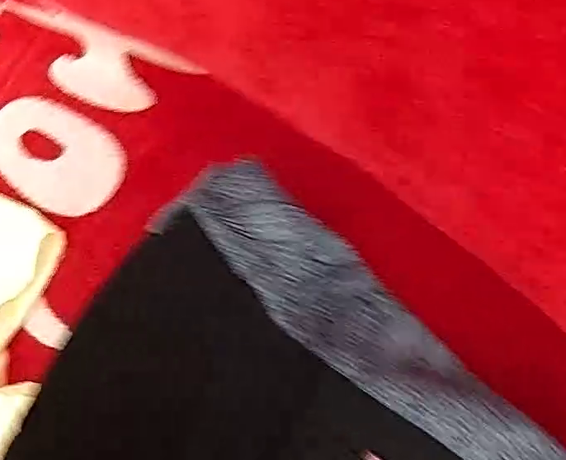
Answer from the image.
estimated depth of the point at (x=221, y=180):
9.6 inches
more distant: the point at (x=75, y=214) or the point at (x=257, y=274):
The point at (x=75, y=214)
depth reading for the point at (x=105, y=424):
7.4 inches
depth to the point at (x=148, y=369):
8.0 inches
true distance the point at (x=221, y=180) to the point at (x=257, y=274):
2.0 inches
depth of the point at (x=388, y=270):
9.7 inches
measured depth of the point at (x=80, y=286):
11.1 inches
